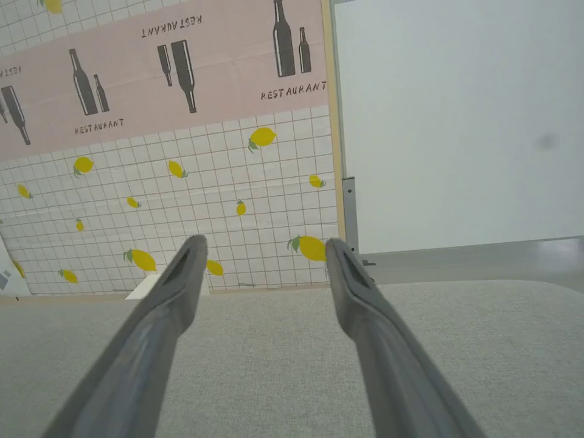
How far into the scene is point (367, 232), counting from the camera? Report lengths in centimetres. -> 110.4
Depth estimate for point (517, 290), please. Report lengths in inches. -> 16.4
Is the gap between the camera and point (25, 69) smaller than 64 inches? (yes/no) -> Yes
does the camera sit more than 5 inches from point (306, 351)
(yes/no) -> Yes
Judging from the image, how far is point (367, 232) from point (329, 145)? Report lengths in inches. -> 15.9
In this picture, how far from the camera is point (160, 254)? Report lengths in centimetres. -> 98.4
